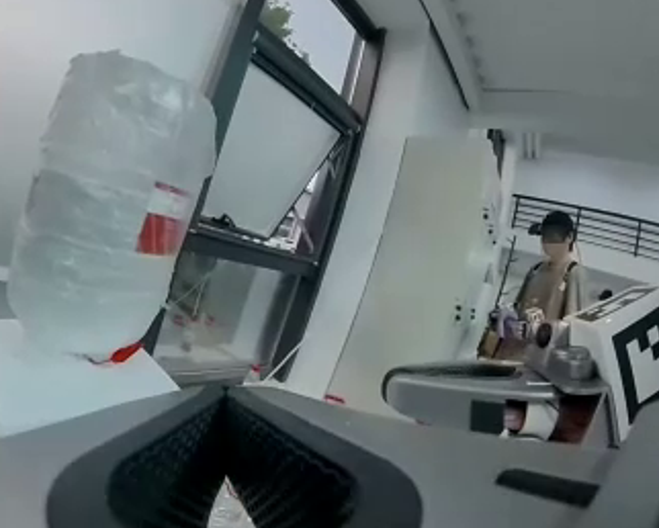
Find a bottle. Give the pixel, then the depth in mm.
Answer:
(113, 220), 306 millimeters
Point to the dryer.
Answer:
No dryer in view, so I can't say.
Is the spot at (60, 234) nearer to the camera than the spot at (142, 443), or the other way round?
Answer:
the spot at (142, 443)
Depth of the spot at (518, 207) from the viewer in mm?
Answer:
6864 millimeters
